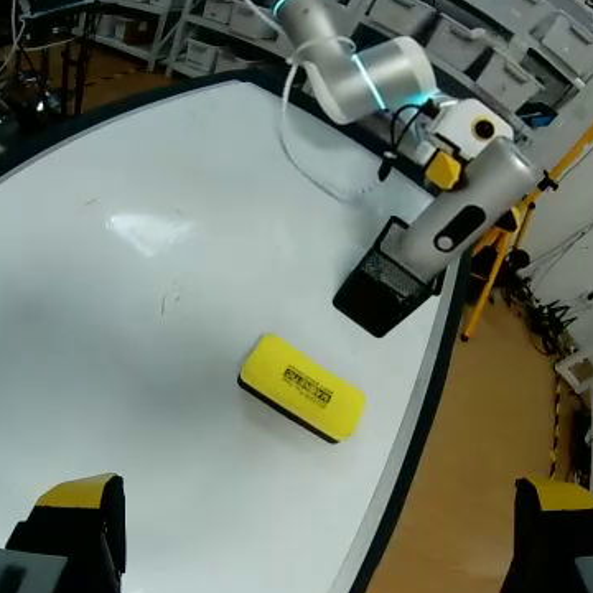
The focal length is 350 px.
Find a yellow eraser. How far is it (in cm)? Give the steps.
Pixel: (280, 374)
Edges: (251, 356), (356, 424)
Size in the image = √((356 − 251)² + (424 − 356)²) = 125 px
Actual size ≈ 11.1 cm
Depth = focal length × actual size ÷ size in the image = 350 × 11.1 ÷ 125 = 31.1 cm
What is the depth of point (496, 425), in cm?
155.2
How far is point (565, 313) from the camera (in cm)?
232.5
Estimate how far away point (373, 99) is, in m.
0.412
